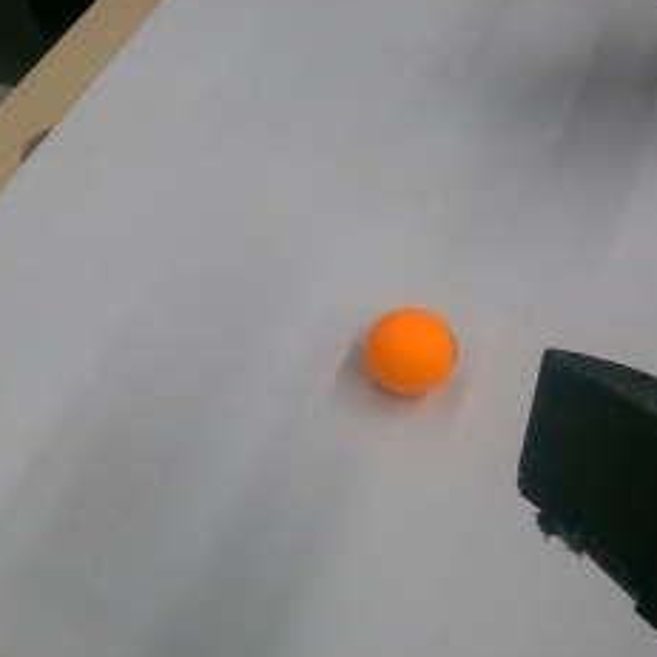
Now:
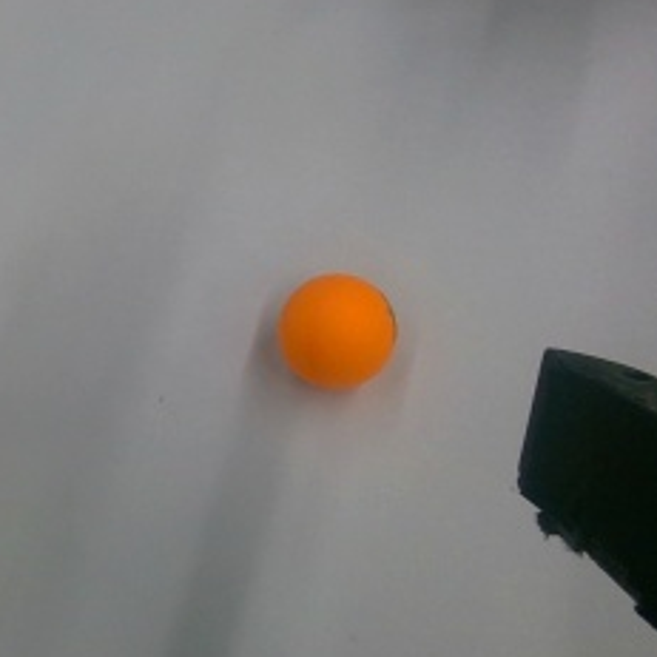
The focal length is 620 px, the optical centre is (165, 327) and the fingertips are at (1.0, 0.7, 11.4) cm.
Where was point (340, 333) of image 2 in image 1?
[410, 351]
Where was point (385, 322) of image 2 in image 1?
[448, 346]
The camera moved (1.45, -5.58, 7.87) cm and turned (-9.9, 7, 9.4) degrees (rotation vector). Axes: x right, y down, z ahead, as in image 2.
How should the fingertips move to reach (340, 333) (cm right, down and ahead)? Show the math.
In image 1: (410, 351)
Lens distortion: small
Corrected for the turn = (410, 351) rotated by (9.9, -7, -9.4) degrees = (321, 211)
Shift in y = 211 - 333 = -122 px
Pixels from centre = 211 - 327 = -116 px
Depth = (focal length · move down - pixels from centre · move ahead) / shift = (620 · (-5.58) - (-116) · 7.87) / (-122) = (-3459.6 - (-912.92)) / (-122) = -2546.68 / (-122) = 20.9 cm
Right of the camera = (x - centre x) · depth / focal length = (340 - 165) · 20.9 / 620 = 5.9 cm
Down from the camera = (y - centre y) · depth / focal length = (333 - 327) · 20.9 / 620 = 0.2 cm
Offset = (right, down, depth) - fingertips = (5.9, 0.2, 20.9) - (1.0, 0.7, 11.4) = (4.9, -0.5, 9.5) cm
Would the fingertips close on that exact spot? no
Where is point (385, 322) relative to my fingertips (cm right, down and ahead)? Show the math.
In image 1: (448, 346)
Lens distortion: small
Corrected for the turn = (448, 346) rotated by (9.9, -7, -9.4) degrees = (355, 201)
Shift in y = 201 - 322 = -121 px
Pixels from centre = 201 - 327 = -126 px
Depth = (focal length · move down - pixels from centre · move ahead) / shift = (620 · (-5.58) - (-126) · 7.87) / (-121) = (-3459.6 - (-991.62)) / (-121) = -2467.98 / (-121) = 20.4 cm
Right of the camera = (x - centre x) · depth / focal length = (385 - 165) · 20.4 / 620 = 7.2 cm
Down from the camera = (y - centre y) · depth / focal length = (322 - 327) · 20.4 / 620 = -0.2 cm
Offset = (right, down, depth) - fingertips = (7.2, -0.2, 20.4) - (1.0, 0.7, 11.4) = (6.2, -0.9, 9.0) cm
Would the fingertips close on that exact spot? no
